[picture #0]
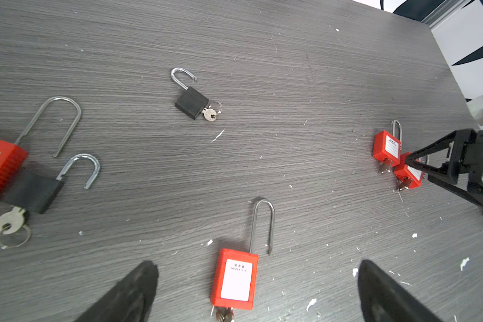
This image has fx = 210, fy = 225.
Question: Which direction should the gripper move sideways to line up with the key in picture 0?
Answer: Left

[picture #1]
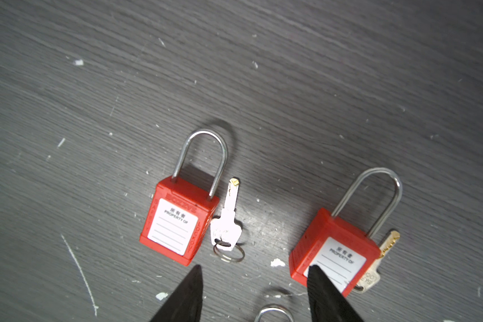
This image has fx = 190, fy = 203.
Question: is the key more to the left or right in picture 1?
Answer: Right

